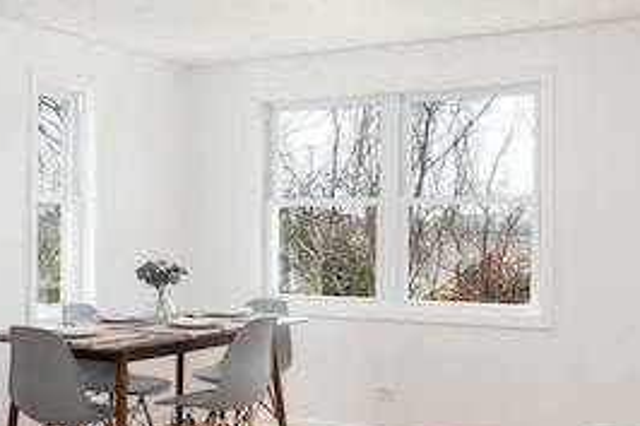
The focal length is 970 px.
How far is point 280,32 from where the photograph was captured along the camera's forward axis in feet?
18.5

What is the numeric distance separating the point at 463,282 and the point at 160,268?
1.98m

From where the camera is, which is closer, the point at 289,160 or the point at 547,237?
the point at 547,237

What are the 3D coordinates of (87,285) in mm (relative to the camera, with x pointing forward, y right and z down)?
(5899, -1428, 444)

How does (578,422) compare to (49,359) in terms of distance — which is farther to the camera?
(578,422)

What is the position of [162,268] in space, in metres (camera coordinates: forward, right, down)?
(4.92, -0.81, 0.28)

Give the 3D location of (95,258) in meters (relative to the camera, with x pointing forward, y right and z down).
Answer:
(5.88, -1.38, 0.28)

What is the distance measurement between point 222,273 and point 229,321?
5.23 feet

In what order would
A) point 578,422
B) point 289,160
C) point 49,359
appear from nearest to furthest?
1. point 49,359
2. point 578,422
3. point 289,160

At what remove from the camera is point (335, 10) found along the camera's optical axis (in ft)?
16.9

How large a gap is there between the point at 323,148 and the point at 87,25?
1.78 m

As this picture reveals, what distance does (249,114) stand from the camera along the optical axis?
6525 millimetres

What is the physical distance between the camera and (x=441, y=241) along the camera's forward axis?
603 centimetres

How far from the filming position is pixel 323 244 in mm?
6393

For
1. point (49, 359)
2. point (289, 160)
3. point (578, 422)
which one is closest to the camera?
point (49, 359)

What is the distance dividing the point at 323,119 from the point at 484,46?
121cm

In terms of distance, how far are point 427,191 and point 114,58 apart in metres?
2.12

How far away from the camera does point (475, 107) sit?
594 centimetres

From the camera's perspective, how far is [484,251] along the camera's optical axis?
19.3ft

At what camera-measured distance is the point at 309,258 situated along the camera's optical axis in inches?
254

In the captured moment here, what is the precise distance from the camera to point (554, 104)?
551 cm

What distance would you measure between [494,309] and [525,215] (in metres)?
0.58

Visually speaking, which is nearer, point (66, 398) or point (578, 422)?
point (66, 398)
